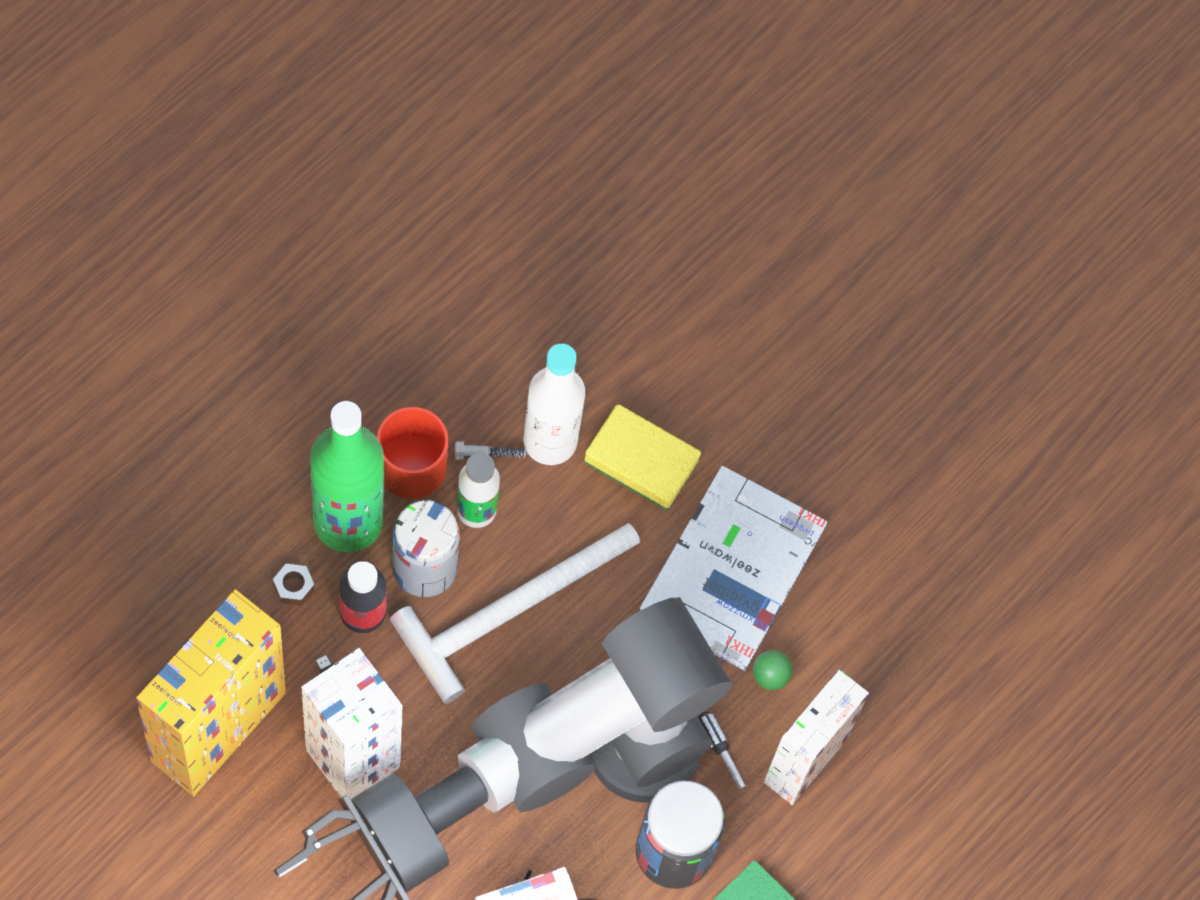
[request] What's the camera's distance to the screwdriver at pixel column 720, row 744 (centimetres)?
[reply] The camera is 342cm from the screwdriver at pixel column 720, row 744.
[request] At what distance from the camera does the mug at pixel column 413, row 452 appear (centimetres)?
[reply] Maybe 353cm.
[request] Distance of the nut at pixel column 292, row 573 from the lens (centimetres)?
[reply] 346cm or so.
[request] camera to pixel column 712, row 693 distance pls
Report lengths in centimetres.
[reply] Close to 313cm.
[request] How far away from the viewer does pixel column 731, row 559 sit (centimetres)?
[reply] It's roughly 349cm from the lens.
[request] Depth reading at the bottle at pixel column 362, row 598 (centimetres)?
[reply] About 337cm.
